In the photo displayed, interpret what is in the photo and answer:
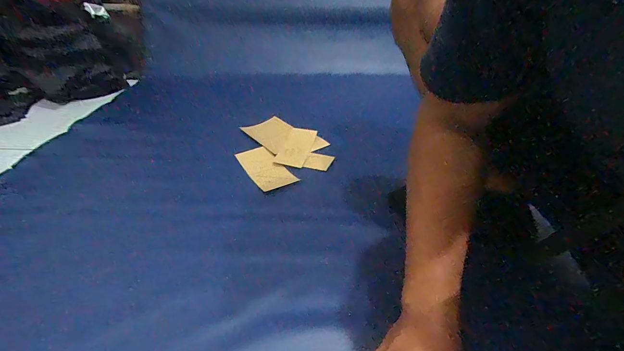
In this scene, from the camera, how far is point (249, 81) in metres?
0.589

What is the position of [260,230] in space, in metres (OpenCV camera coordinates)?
(-0.095, 0.100, 0.560)

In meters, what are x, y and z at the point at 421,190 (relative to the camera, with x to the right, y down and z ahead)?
(0.127, 0.017, 0.354)

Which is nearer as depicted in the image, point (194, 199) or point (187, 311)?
point (187, 311)

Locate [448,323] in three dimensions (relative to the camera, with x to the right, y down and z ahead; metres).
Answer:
(0.133, 0.144, 0.297)

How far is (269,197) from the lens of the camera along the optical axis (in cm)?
61.4

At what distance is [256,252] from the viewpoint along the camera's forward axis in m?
0.522

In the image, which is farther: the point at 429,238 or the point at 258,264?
the point at 258,264

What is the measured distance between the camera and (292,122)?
2.677 ft

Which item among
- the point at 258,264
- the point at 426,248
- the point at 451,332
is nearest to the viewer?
the point at 451,332

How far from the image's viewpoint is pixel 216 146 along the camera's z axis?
73.0 centimetres

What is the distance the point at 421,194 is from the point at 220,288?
331 millimetres

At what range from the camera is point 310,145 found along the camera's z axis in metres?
0.780

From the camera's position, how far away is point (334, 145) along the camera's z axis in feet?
2.579

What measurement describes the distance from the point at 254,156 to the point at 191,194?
19.2 cm

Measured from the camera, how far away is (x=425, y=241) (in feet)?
1.125

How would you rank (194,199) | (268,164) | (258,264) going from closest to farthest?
(258,264), (194,199), (268,164)

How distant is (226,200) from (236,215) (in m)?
0.038

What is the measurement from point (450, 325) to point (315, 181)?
0.413 m

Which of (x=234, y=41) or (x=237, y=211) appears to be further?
(x=237, y=211)

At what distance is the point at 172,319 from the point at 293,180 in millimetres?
345

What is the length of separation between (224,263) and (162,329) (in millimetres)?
121

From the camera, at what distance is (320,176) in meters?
0.680
